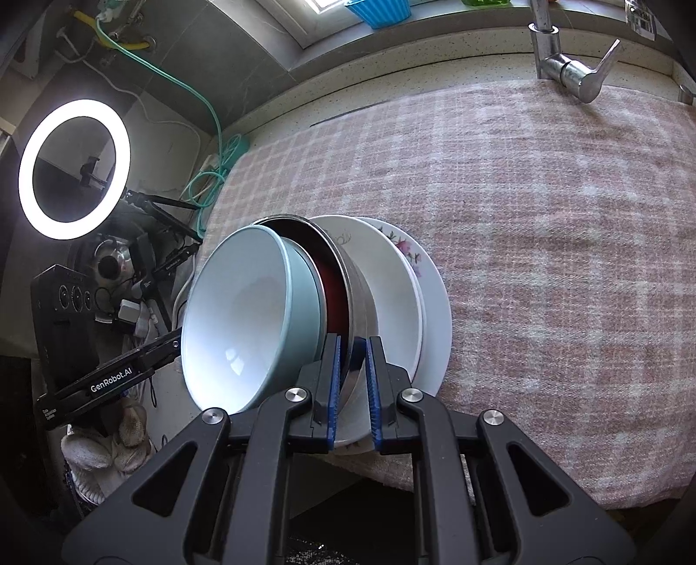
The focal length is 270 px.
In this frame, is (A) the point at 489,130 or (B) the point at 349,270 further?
(A) the point at 489,130

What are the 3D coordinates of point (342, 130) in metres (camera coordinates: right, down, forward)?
(-0.009, -0.199, 0.333)

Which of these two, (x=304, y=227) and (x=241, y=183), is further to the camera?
(x=241, y=183)

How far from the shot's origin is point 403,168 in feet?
0.835

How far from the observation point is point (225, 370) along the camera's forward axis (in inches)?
5.90

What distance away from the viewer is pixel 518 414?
14.1cm

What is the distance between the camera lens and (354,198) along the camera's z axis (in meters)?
0.275

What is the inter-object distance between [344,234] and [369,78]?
15.27 inches

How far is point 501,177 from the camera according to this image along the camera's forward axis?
0.196 m

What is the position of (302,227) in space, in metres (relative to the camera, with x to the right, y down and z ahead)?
(-0.026, -0.027, 0.149)

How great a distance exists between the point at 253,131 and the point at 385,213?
1.742 feet

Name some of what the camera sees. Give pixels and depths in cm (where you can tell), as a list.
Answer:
- pale blue bowl (243,313): 16.6 cm
- ring light (74,170)
- steel bowl (361,304): 13.0 cm

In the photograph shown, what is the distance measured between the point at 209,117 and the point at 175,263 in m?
0.422

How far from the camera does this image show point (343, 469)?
210 millimetres

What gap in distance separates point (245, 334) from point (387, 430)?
12.2cm

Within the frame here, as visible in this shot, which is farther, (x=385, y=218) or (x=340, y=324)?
(x=385, y=218)

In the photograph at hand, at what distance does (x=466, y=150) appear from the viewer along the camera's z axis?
0.726 feet

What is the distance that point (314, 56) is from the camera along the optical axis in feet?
1.263
